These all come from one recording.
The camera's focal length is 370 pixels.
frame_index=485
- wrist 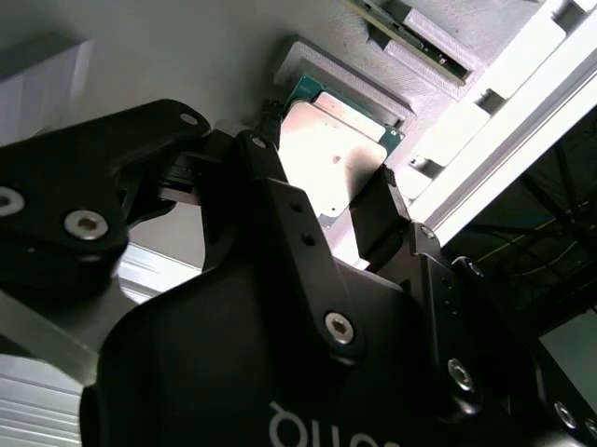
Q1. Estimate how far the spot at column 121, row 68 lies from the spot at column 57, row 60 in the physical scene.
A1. 2.5cm

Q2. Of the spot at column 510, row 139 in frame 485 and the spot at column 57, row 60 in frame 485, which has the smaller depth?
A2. the spot at column 57, row 60 in frame 485

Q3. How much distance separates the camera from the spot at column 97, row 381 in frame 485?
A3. 5.5cm

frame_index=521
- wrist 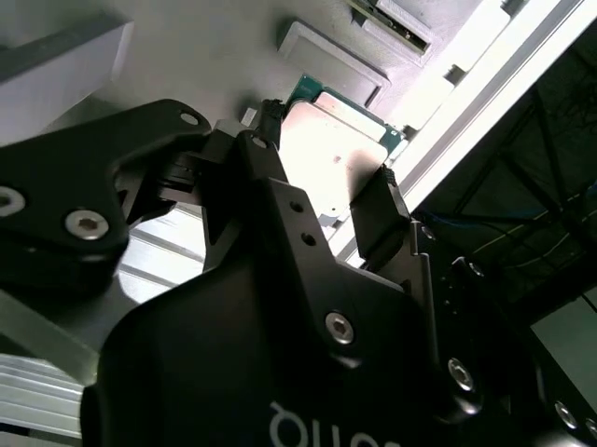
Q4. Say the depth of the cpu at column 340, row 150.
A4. 14.6cm

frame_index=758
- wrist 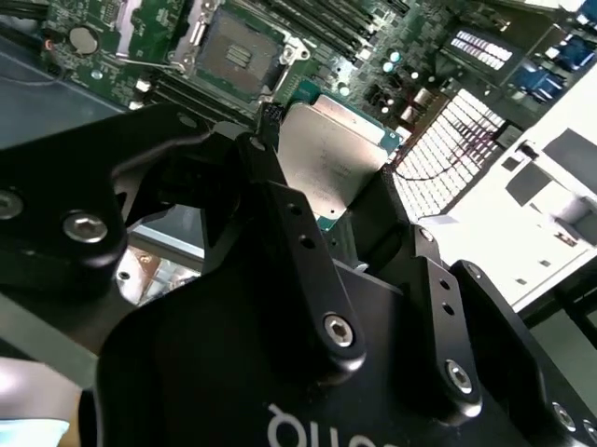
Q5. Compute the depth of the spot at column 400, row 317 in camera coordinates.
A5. 9.1cm

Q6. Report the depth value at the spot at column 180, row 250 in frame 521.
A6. 28.1cm

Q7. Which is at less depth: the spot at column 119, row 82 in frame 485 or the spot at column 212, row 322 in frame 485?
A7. the spot at column 212, row 322 in frame 485

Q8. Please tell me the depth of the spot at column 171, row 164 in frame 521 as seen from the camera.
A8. 10.2cm

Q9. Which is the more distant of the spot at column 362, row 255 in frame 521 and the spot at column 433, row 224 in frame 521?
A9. the spot at column 433, row 224 in frame 521

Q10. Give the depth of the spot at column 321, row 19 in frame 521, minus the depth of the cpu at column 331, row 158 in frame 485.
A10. 3.2cm

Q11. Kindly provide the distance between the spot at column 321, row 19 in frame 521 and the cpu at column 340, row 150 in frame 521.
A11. 7.9cm

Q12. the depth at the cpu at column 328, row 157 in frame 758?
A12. 14.7cm

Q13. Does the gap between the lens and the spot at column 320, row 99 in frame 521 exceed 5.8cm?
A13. yes

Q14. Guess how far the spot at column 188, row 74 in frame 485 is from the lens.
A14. 15.0cm

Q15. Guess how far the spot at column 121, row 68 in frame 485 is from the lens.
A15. 14.8cm

